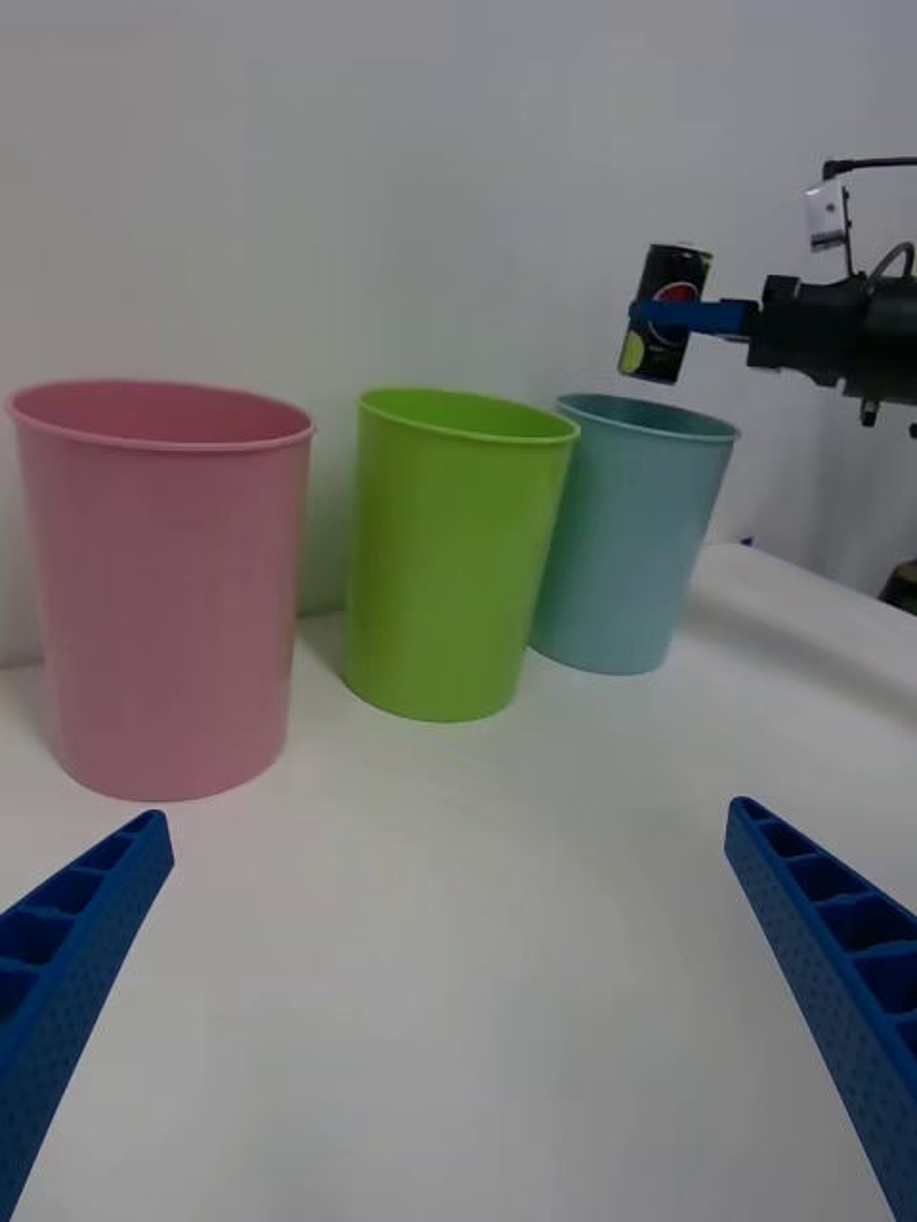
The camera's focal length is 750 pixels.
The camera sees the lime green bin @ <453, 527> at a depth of 46.6 centimetres.
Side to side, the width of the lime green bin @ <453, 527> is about 13.1 centimetres.
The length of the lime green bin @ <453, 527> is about 25.0 centimetres.
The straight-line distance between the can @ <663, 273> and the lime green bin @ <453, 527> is 24.1 centimetres.
